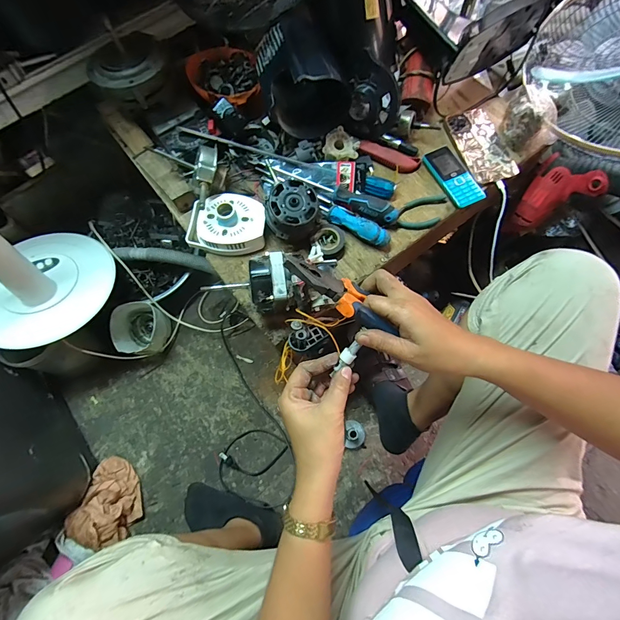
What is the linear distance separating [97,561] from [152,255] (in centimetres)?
59.4

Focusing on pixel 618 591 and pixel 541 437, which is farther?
pixel 541 437

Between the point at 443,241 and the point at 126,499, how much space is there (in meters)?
0.943

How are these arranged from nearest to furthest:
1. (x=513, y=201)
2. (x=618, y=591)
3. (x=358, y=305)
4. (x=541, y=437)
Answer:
(x=618, y=591), (x=358, y=305), (x=541, y=437), (x=513, y=201)

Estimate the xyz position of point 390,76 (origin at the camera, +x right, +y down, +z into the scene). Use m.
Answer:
(0.131, -0.380, 0.556)

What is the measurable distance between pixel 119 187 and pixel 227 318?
1.428 feet

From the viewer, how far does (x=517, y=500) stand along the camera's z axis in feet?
1.360

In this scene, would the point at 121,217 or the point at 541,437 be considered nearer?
the point at 541,437

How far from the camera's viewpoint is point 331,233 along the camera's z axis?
0.571 meters

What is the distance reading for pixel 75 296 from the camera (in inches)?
27.95

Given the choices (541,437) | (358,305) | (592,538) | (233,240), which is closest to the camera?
(592,538)

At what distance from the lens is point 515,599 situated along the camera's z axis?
218 millimetres

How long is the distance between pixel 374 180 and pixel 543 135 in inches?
12.52

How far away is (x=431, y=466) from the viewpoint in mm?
496

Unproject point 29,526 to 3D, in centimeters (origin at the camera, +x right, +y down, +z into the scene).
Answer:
(-56.2, 43.3, 68.3)

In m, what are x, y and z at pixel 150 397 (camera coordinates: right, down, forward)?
(-0.386, 0.213, 0.828)

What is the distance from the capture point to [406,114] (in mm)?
608

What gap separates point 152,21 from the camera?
0.637 meters

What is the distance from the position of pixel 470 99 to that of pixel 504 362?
0.591 meters

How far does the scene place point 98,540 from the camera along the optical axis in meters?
0.667

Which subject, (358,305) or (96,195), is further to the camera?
(96,195)

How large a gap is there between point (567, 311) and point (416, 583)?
32.7 cm

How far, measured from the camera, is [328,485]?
321 millimetres
